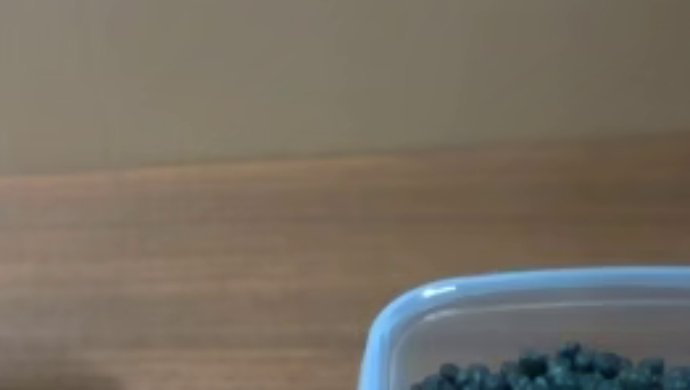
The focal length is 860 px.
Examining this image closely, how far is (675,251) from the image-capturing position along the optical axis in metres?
0.49

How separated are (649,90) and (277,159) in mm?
271

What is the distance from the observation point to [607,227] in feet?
1.69

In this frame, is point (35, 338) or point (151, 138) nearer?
point (35, 338)

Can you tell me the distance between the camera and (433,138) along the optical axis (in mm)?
636

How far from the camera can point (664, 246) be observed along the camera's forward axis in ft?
1.61

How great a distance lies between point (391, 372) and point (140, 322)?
0.660 ft

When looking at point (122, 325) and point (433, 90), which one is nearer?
point (122, 325)

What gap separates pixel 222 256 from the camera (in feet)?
1.71

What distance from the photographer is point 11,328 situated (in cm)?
47.1

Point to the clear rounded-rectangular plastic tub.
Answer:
(636, 293)

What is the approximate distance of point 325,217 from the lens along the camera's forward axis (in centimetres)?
55.6

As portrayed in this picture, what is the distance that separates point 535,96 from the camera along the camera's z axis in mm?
618

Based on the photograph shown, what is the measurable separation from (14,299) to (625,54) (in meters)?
0.43

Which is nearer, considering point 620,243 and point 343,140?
point 620,243

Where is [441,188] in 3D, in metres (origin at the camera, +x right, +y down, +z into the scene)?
(0.063, -0.005, 0.577)

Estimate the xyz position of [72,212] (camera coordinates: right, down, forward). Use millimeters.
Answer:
(-194, 12, 595)

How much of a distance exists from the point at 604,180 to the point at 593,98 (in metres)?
0.07
